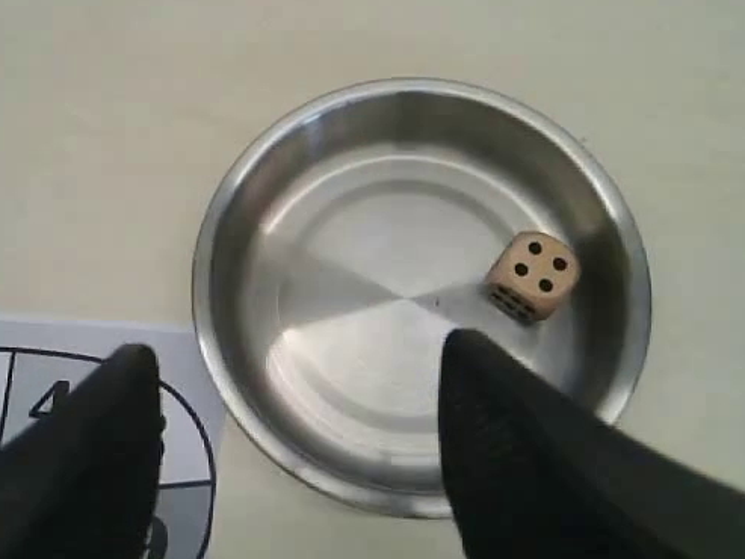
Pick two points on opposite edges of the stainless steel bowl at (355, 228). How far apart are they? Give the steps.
Actual span ≈ 17.8 cm
Edge pixels: (223, 396), (608, 177)
Apparent span = √((608 - 223)² + (396 - 177)²) = 443 px
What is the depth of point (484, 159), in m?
0.349
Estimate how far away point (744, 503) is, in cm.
6.7
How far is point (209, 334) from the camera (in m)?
0.298
